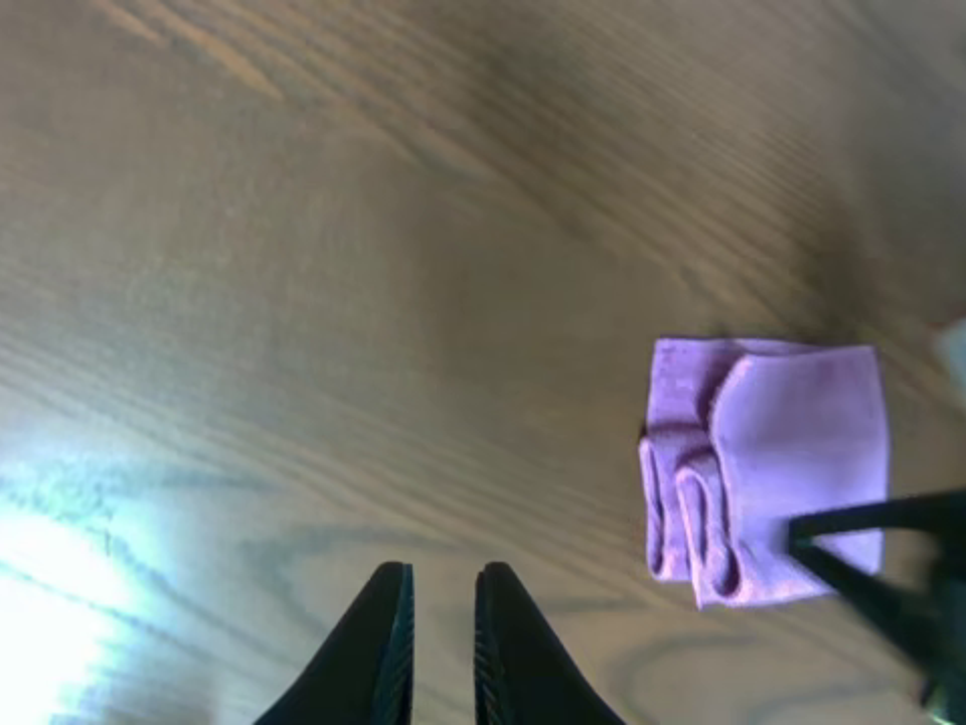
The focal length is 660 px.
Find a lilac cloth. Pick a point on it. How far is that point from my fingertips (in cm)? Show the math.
Where the fingertips would meet: at (433, 595), depth ≈ 9.5 cm
Lilac cloth: at (763, 444), depth ≈ 39.2 cm
Forward = object depth - fingertip depth = 39.2 - 9.5 = 29.7 cm
Right of the fingertips ≈ 19.6 cm
Down from the fingertips ≈ 1.4 cm
Straight-line distance = √(forward² + right² + down²) = √(29.7² + 19.6² + 1.4²) = 35.6 cm
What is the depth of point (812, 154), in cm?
41.3
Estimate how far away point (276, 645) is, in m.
0.323
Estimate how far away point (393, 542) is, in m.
0.340
